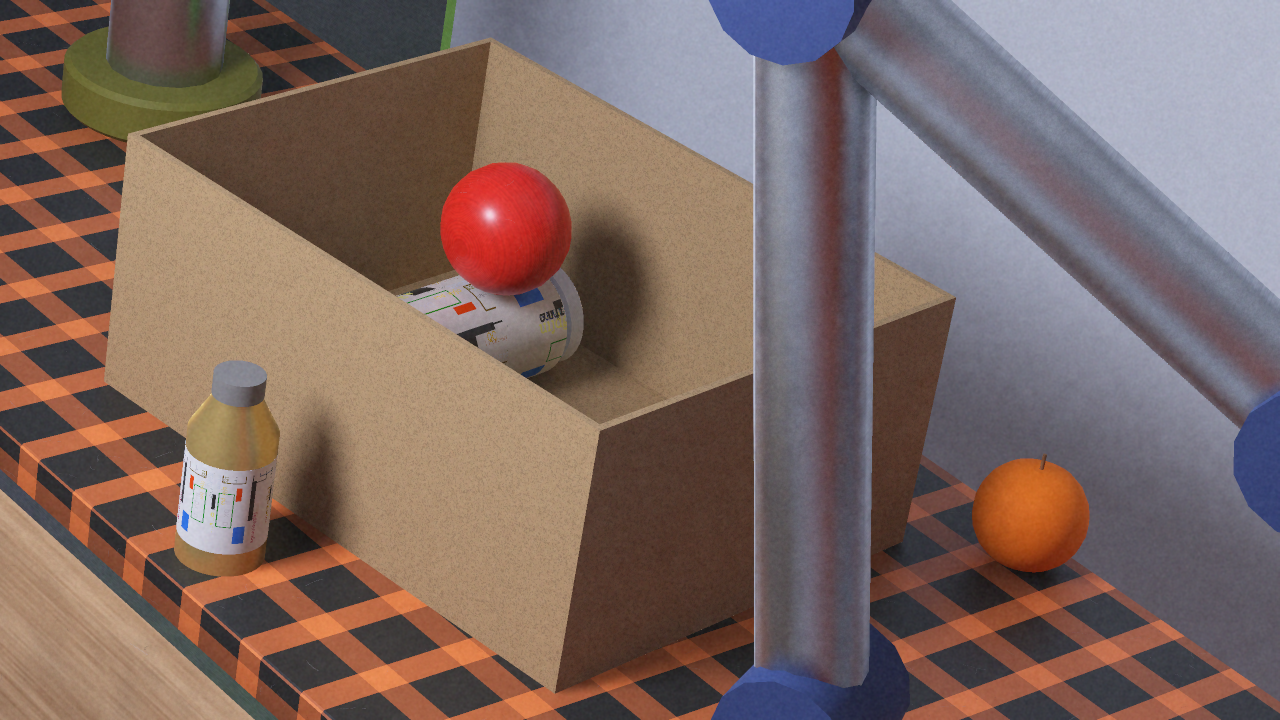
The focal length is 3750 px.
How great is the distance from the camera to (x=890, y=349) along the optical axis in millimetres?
2177

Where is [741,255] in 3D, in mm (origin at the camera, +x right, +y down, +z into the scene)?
(63, -64, 2313)

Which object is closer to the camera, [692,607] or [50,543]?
[50,543]

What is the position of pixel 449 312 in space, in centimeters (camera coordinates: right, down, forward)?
(-11.7, -2.9, 229.5)

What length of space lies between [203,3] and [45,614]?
831mm

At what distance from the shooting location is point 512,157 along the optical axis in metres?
2.437

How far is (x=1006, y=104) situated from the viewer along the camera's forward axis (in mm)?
1723

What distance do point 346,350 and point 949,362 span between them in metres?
0.809

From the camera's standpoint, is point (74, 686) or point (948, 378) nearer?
point (74, 686)

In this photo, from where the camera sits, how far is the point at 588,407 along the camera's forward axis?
7.758ft

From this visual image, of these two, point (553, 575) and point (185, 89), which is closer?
point (553, 575)

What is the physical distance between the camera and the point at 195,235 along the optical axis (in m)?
2.205

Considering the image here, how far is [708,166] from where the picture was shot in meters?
2.313

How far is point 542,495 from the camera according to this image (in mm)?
2047

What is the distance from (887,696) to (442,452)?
33.0 centimetres

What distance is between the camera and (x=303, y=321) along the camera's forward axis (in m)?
2.154

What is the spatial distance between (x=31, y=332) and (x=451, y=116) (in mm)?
306
